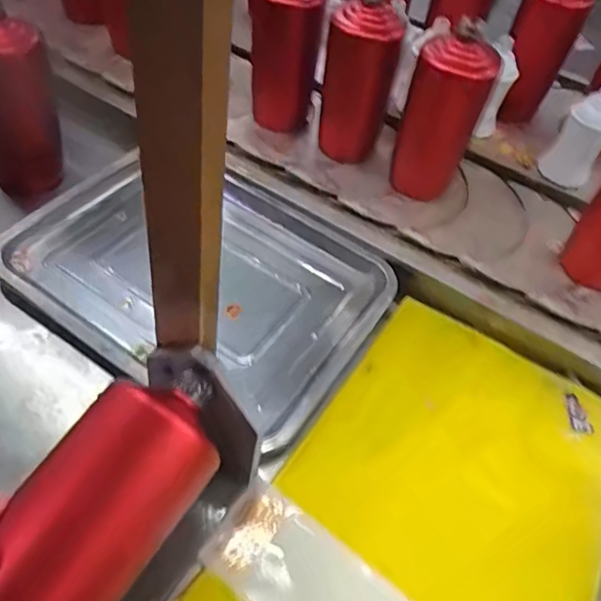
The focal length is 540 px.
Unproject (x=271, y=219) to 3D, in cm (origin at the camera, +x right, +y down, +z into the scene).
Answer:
(-3.3, -9.4, 61.9)

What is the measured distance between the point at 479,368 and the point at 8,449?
417mm

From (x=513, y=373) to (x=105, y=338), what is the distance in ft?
1.27

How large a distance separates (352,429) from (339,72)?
0.41 metres

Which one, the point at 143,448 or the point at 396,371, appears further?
the point at 396,371

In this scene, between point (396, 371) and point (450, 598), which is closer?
point (450, 598)

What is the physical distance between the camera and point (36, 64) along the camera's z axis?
22.36 inches

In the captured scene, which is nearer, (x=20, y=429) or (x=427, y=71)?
(x=20, y=429)

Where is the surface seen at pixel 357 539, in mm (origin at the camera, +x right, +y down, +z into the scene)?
(43, 182, 419)

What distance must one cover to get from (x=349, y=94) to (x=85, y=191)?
12.92 inches

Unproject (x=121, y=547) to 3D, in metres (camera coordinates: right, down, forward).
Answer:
(-0.098, 0.134, 0.296)

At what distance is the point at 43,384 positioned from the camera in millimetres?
459

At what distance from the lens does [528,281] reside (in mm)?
584

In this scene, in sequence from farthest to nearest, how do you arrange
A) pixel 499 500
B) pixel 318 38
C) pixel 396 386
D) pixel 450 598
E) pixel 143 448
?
pixel 318 38
pixel 396 386
pixel 499 500
pixel 450 598
pixel 143 448

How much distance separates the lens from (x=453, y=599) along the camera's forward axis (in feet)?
1.32

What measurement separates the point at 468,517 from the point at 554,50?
62.8 centimetres

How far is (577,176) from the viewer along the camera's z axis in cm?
67.5

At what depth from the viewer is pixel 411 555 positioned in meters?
0.42

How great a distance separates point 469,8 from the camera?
2.477 feet

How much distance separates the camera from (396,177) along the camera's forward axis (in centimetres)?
64.3

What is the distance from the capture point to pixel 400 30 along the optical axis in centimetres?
57.8

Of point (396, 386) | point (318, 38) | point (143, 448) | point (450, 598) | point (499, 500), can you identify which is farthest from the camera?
point (318, 38)

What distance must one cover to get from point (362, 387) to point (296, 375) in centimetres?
6.2
